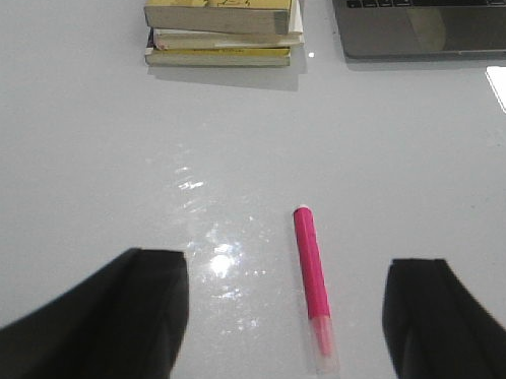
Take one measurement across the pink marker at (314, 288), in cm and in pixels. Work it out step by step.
Real span ≈ 12.7 cm
Edge pixels: (301, 206), (328, 372)
Span in the image = sqrt((328 - 301)^2 + (372 - 206)^2) = 168 px
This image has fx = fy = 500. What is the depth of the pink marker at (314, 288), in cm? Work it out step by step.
Distance from the camera = focal length * real span / span in the image = 500 * 12.7 / 168 = 37.8 cm
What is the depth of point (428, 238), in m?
0.406
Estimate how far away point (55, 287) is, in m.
0.367
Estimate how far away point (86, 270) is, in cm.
37.7
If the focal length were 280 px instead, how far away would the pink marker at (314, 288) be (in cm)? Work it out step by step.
Distance from the camera = focal length * real span / span in the image = 280 * 12.7 / 168 = 21.2 cm
